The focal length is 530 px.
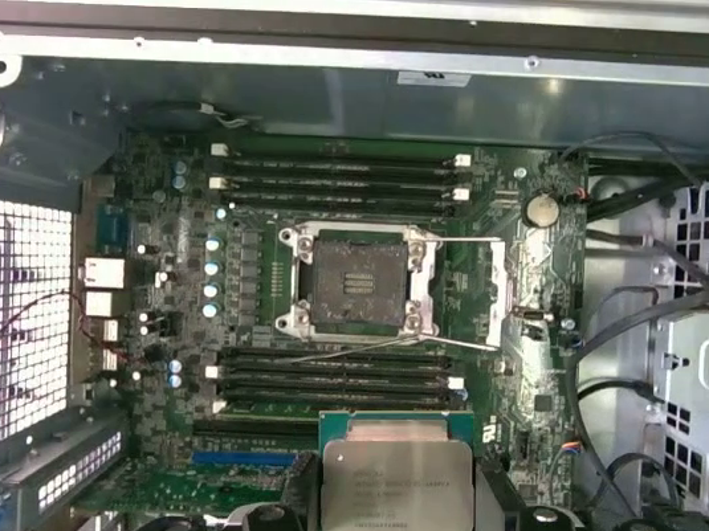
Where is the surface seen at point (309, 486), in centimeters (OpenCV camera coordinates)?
(-1.1, 5.6, 13.2)

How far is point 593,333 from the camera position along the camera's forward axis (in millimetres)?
346

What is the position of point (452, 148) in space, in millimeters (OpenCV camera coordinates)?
(62, -74, 331)

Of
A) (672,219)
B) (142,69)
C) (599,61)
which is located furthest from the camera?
(672,219)

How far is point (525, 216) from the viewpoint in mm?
331

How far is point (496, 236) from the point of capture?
1.092ft

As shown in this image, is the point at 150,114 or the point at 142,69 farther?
the point at 150,114

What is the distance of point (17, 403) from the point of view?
0.26 m

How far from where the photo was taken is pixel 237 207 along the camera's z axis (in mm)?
334

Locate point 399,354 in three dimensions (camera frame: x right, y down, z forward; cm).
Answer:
(2.9, 5.6, 33.1)

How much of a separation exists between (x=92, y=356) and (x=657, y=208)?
379 mm

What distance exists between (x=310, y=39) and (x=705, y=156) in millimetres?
269

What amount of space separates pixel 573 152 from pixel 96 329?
0.32 metres

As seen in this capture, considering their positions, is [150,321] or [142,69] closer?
[142,69]

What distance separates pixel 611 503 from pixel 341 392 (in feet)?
0.61

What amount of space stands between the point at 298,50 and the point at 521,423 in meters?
0.27

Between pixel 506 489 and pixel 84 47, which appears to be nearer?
pixel 506 489

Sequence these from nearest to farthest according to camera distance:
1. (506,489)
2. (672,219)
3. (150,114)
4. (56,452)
1. (506,489)
2. (56,452)
3. (150,114)
4. (672,219)

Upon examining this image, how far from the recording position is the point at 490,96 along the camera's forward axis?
238 millimetres

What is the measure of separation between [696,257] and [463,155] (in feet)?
0.52

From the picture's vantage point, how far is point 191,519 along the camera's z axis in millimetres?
106

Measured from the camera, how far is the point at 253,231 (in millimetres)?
331

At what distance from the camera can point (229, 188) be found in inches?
12.83
